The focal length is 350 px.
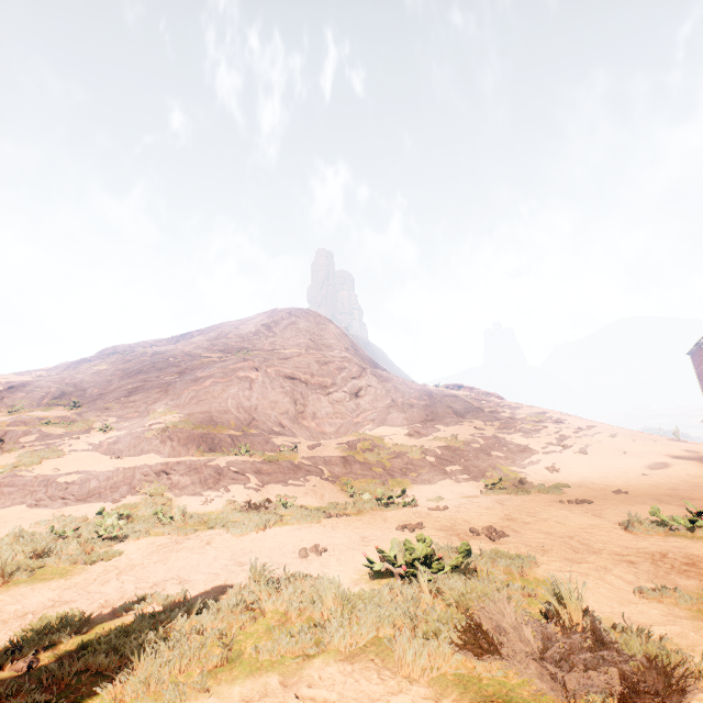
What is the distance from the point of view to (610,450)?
1733 cm

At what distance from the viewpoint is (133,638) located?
10.3 ft

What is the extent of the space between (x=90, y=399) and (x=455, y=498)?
2596 cm

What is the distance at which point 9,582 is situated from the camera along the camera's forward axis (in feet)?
17.0

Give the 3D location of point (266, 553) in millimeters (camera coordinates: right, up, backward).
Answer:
(-1519, -3597, -6273)

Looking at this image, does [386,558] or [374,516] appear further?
[374,516]

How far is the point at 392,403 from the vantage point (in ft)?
82.2

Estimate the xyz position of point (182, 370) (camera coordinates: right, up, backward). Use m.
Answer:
(-13.56, -1.55, -28.27)

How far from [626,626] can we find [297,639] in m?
2.99

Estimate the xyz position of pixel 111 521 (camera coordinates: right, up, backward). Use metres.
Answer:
(-6.36, -4.50, -9.31)

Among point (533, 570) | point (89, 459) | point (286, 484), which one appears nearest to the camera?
point (533, 570)

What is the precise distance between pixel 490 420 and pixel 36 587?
908 inches

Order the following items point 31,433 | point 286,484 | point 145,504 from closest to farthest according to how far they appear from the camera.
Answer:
point 145,504, point 286,484, point 31,433

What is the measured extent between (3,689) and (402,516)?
26.6ft

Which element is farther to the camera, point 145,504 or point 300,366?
point 300,366

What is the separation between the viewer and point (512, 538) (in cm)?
645

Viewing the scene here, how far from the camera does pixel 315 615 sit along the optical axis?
11.8 feet

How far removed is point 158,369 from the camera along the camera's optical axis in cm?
2969

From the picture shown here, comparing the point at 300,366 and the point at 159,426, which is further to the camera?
the point at 300,366

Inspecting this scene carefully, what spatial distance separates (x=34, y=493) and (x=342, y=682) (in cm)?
1434

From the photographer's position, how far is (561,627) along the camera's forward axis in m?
2.57

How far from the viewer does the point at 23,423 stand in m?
19.1

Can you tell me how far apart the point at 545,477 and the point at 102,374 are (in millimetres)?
33500
